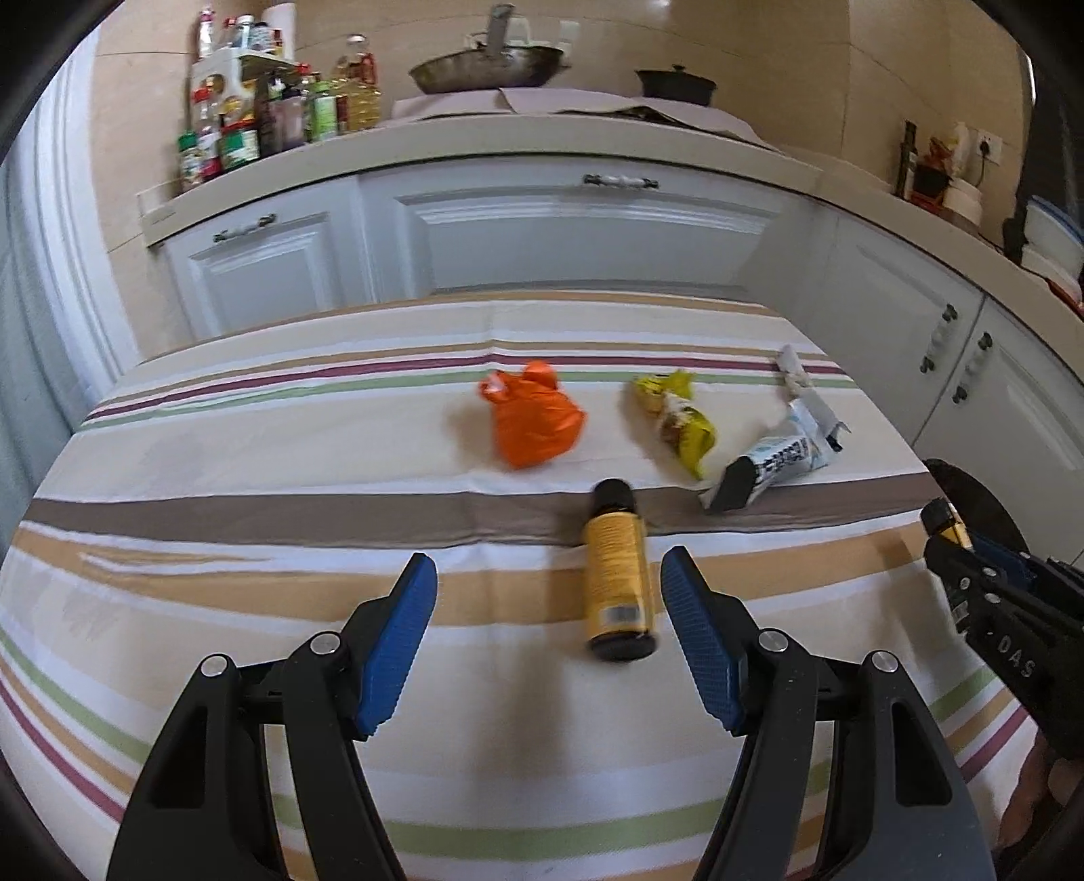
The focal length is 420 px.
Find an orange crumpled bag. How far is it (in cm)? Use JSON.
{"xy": [534, 423], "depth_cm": 18.4}
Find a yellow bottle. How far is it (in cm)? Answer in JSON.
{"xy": [616, 582], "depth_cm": 13.3}
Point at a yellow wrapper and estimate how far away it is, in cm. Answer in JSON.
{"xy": [677, 421], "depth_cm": 20.3}
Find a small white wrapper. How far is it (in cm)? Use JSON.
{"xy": [793, 366], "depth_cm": 26.3}
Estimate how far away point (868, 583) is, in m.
0.15
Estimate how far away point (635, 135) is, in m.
0.47
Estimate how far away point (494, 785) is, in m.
0.10
